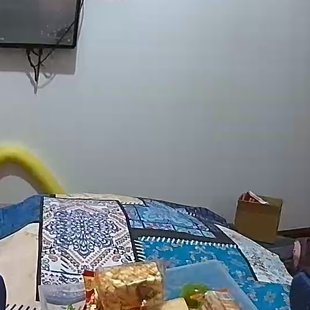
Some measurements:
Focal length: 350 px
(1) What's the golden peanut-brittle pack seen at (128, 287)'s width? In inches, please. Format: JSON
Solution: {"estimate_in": 3}
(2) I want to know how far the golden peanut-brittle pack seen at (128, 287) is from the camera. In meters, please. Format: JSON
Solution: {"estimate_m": 0.37}
